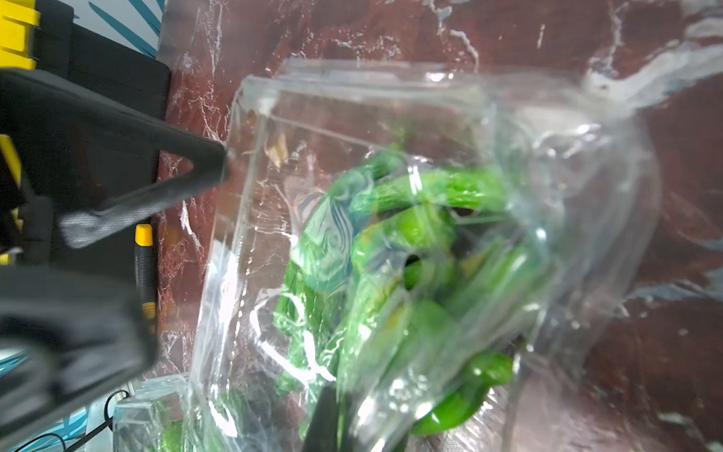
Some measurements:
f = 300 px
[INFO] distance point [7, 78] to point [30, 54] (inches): 11.4
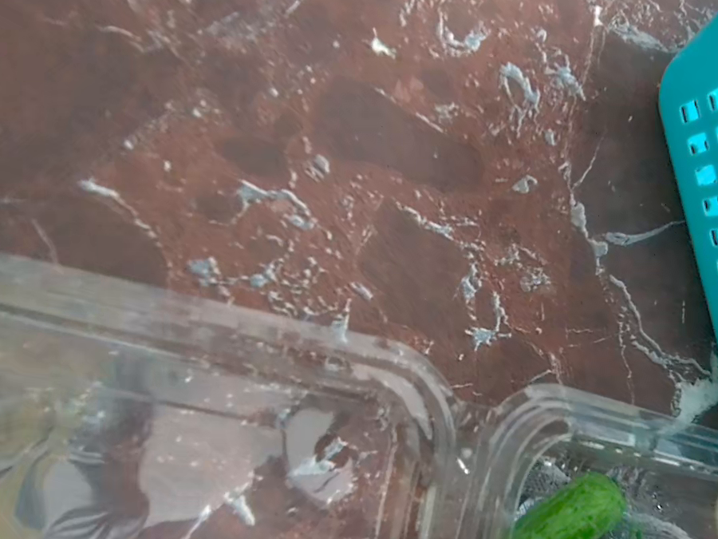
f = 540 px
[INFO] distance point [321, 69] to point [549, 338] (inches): 4.1
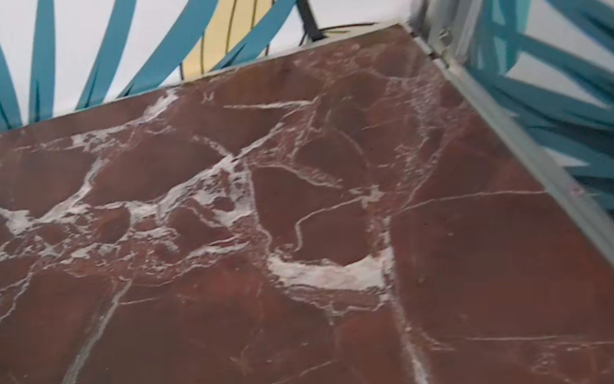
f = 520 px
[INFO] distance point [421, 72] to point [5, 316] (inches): 12.7
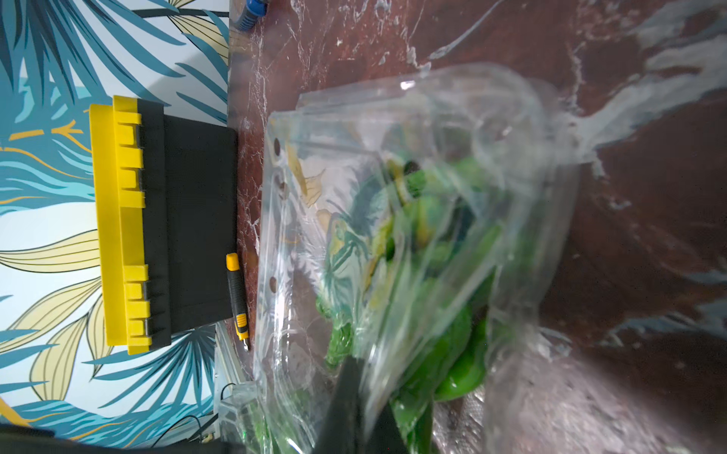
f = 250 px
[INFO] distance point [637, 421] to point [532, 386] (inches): 1.1
